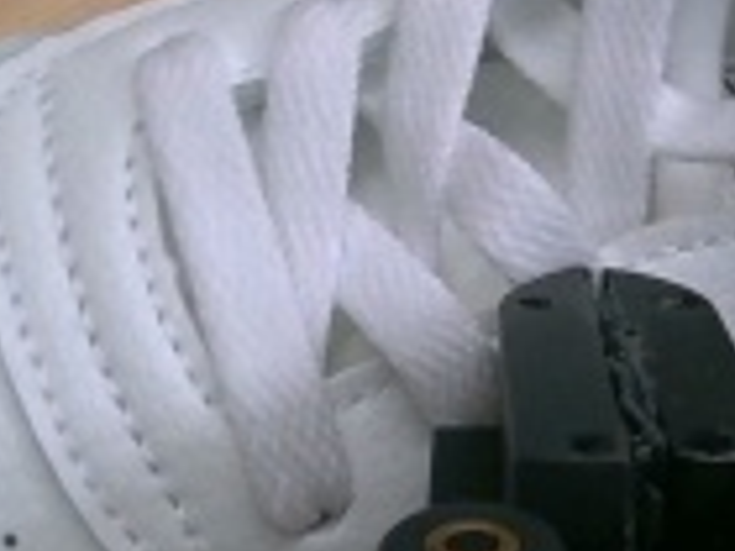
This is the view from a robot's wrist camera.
the surface at (139, 244) → the surface at (343, 411) length - 2.3 centimetres
the surface at (406, 275) camera range - 9.8 centimetres
excess range of the surface at (343, 411) relative to the surface at (522, 543) - 3.3 centimetres
line length the surface at (685, 516) to the surface at (406, 275) - 3.5 centimetres
the surface at (139, 244) depth estimate - 10.0 centimetres
the surface at (333, 527) depth - 10.1 centimetres
distance camera to the surface at (685, 516) - 7.3 centimetres
